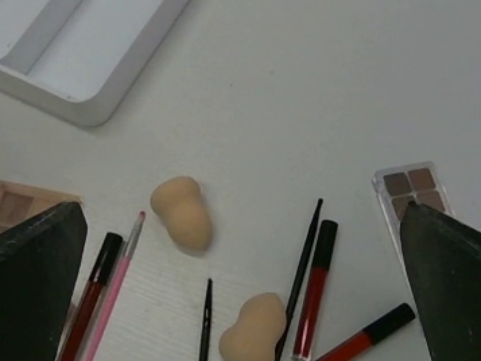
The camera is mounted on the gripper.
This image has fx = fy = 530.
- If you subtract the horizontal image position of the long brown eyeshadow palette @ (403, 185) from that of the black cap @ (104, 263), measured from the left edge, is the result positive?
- no
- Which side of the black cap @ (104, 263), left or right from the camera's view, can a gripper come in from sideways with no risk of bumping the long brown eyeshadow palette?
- left
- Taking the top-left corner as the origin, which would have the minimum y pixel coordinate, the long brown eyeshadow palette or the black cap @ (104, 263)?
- the long brown eyeshadow palette
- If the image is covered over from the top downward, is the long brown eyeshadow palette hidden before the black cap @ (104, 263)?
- yes
